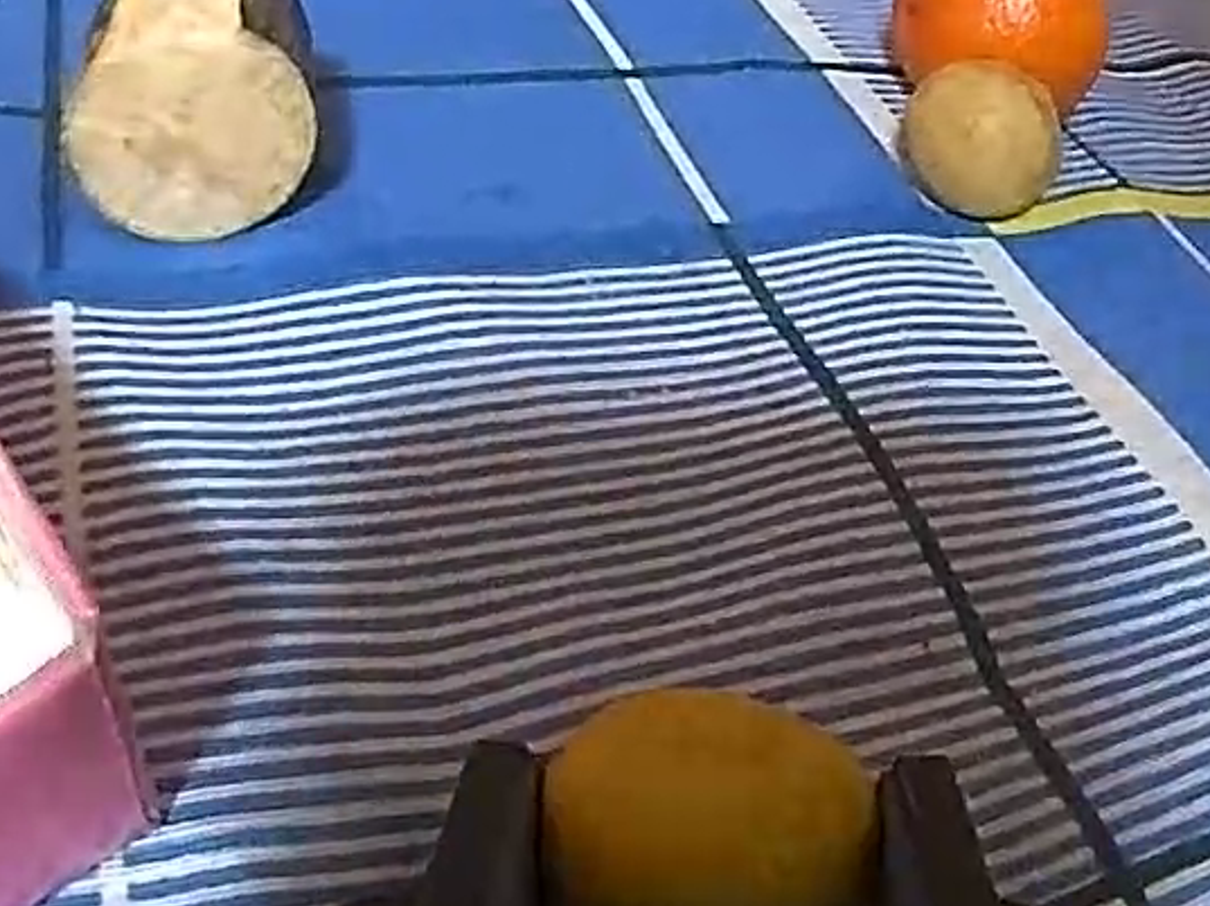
Q1. Is the small brown fruit at (985, 143) narrow enough for the jaws at an opening of 6 centimetres? Answer yes or no.
A1. Yes

Q2. Which is true of the small brown fruit at (985, 143) compared with the yellow-brown fruit at (708, 830): it is farther from the camera, or it is closer to the camera?
A2. Farther

Q3. Toward the larger orange at (1001, 7), does the small brown fruit at (985, 143) need to move up or down in the image?
A3. Up

Q4. Which horizontal direction in the frame leads the yellow-brown fruit at (708, 830) to the larger orange at (1001, 7)?
A4. Right

Q5. Image question: is the larger orange at (1001, 7) up or down from the yellow-brown fruit at (708, 830)?
A5. Up

Q6. Which way must the small brown fruit at (985, 143) move to be centred horizontally in the photo, right or left?
A6. Left

Q7. Suppose the yellow-brown fruit at (708, 830) doesn't move. Would the larger orange at (1001, 7) have to travel farther from the camera or closer to the camera to reach it?
A7. Closer

